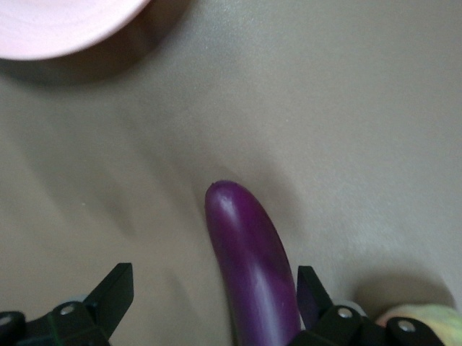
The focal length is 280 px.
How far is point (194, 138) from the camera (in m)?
0.175
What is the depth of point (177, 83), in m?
0.171
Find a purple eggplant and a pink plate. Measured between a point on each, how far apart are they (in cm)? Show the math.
Purple eggplant: pixel (246, 241), depth ≈ 15.2 cm
Pink plate: pixel (39, 29), depth ≈ 15.8 cm
Offset in the image plane ≈ 16.8 cm
Depth offset = 15.8 - 15.2 = 0.6 cm
Distance = sqrt(offset in the image plane^2 + depth offset^2) = sqrt(16.8^2 + 0.6^2) = 16.8 cm
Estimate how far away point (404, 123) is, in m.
0.164
